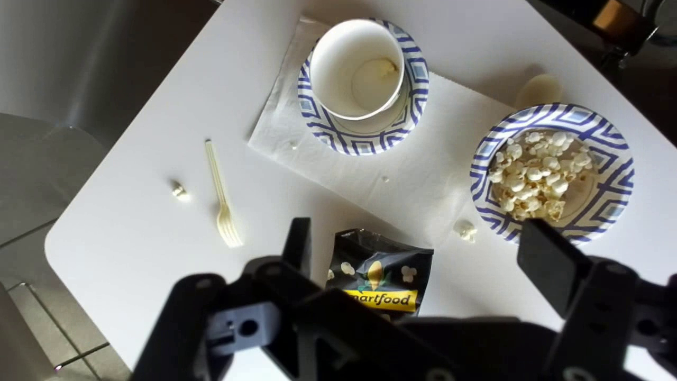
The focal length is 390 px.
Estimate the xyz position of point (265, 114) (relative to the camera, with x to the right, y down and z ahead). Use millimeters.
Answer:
(-100, -102, 507)

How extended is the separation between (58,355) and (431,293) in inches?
76.75

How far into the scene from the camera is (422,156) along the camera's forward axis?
1.493 ft

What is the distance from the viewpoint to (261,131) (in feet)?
1.676

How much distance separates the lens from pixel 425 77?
0.414 m

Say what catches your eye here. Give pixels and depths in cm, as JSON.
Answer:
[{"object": "fork", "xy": [217, 191], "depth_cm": 54.3}, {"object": "cup", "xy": [355, 68], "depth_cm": 38.3}, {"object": "packet", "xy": [370, 270], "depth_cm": 44.3}]

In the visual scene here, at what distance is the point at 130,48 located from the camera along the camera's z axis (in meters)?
0.890

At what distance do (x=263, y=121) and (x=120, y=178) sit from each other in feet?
0.847

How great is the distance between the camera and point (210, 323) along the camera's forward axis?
0.094 m

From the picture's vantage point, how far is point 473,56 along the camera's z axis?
1.406 feet

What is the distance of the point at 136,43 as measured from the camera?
884 millimetres

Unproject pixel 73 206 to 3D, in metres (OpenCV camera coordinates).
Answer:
(-0.434, 0.022, 0.628)

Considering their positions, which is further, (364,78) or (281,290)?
(364,78)

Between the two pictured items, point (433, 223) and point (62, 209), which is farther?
point (62, 209)

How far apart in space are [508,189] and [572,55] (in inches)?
5.99

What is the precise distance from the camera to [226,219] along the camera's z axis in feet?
1.754

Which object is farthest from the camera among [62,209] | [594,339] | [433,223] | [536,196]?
[62,209]

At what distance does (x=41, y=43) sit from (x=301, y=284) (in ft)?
3.332
